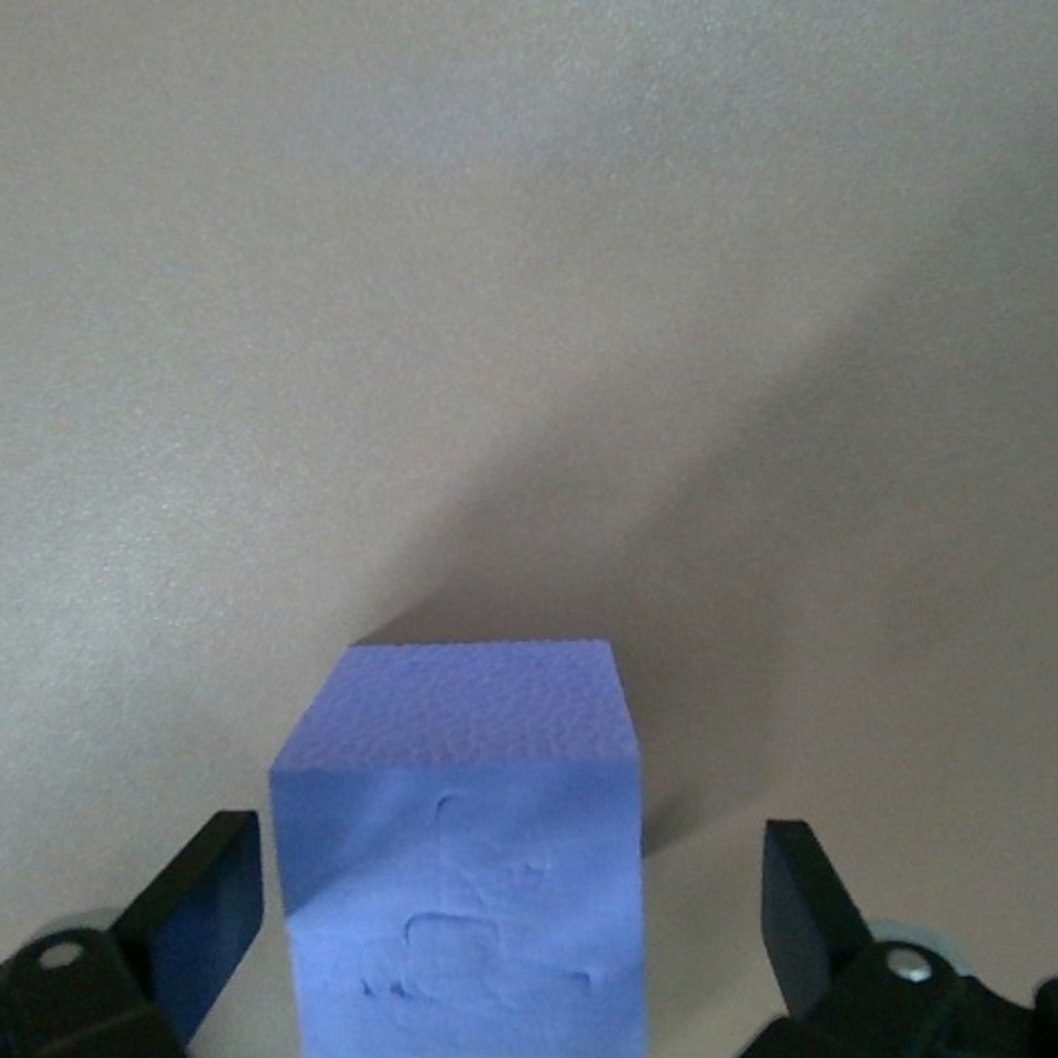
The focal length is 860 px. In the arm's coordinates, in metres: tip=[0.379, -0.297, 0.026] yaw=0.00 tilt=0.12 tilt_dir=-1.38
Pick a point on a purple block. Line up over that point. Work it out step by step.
Purple block: at (461, 871)
Spot straight below the gripper: (513, 861)
Gap right in the picture: about -0.006 m
Gap up in the picture: about 0.015 m
Picture right, in the arm's axes = (cos(yaw), sin(yaw)) = (cos(0.00), sin(0.00)) = (1.000, 0.000)
Picture up, in the arm's axes = (-sin(yaw), cos(yaw)) = (0.000, 1.000)
Move = gap right * picture right + gap up * picture up = -0.006 * (1.000, 0.000) + 0.015 * (0.000, 1.000) = (-0.006, 0.015) m
Goal = tip + move = (0.379, -0.297) + (-0.006, 0.015) = (0.373, -0.282) m
Length of the move = sqrt((-0.006)^2 + 0.015^2) = 0.016 m
Already lined up (within 0.02 m)? 0.016 < 0.02, so yes
